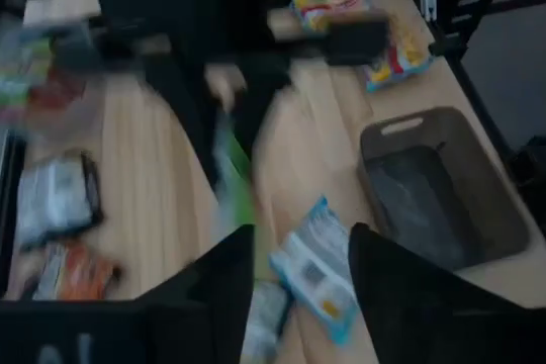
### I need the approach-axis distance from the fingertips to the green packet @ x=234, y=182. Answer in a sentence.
Moving straight along its axis, the tool tip reaches the level of the green packet @ x=234, y=182 after 72 millimetres.

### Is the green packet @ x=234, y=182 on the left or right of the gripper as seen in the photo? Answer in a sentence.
In this image, the green packet @ x=234, y=182 sits on the gripper's left.

